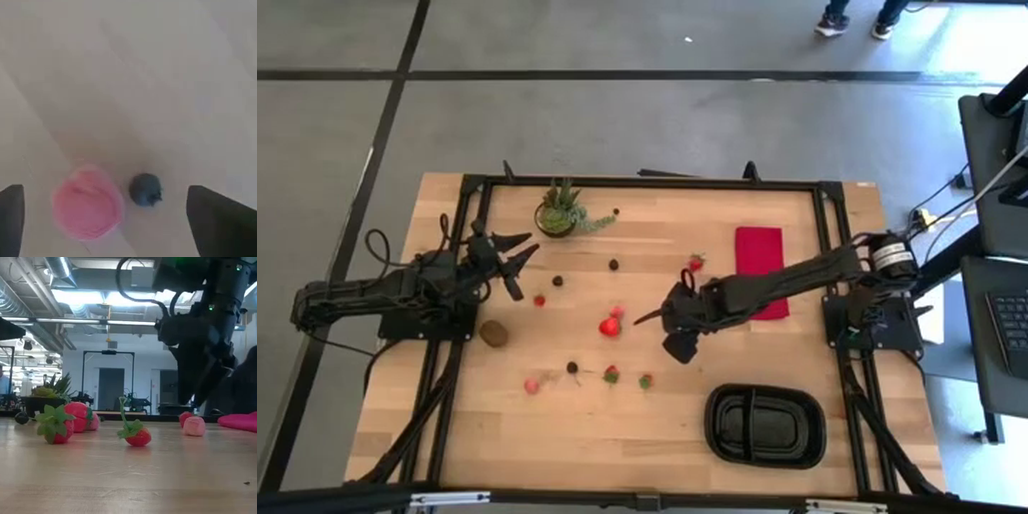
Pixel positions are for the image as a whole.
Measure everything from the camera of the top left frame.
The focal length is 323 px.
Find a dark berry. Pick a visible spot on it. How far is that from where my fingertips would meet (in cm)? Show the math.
Where the fingertips would meet: pixel (113, 201), depth: about 10.9 cm
Dark berry: pixel (144, 189), depth: about 14.2 cm
Ahead = object depth - fingertip depth = 14.2 - 10.9 = 3.3 cm
Right of the fingertips: about 1.7 cm
Down from the fingertips: about 0.0 cm
Total distance = sqrt(ahead^2 + right^2 + down^2) = sqrt(3.3^2 + 1.7^2 + 0.0^2) = 3.7 cm
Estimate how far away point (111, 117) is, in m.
0.144
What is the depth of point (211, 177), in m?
0.144
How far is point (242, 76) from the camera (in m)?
0.142
